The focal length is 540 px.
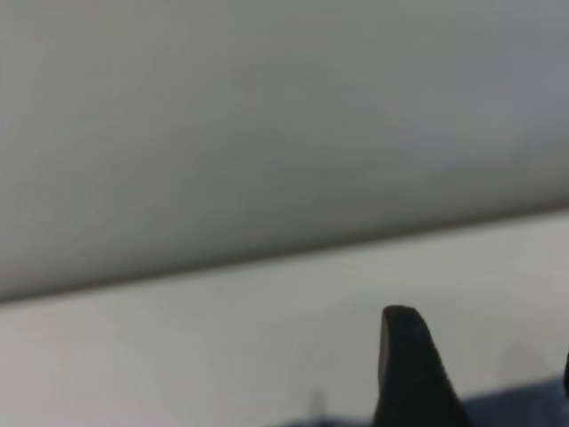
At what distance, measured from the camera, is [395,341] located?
106 mm

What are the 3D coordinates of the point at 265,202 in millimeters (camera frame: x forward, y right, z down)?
(262, -9, -5)

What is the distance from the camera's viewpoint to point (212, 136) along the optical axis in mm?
243

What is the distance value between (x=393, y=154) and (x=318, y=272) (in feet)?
0.242

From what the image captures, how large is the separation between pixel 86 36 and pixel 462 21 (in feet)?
0.496

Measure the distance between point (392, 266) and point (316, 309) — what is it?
0.035 metres

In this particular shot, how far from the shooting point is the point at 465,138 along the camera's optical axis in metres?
0.256

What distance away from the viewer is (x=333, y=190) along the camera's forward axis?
261 mm

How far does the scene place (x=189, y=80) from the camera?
22.5cm

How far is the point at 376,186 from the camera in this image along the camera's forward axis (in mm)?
264

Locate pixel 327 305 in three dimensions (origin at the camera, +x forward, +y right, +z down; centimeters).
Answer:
(21.1, 1.7, 3.6)

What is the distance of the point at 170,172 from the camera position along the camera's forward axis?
0.819 feet

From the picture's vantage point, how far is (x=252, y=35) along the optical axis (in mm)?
218

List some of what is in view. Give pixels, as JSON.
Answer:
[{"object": "pale wall", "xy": [266, 116]}]

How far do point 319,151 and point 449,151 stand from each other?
0.063 metres
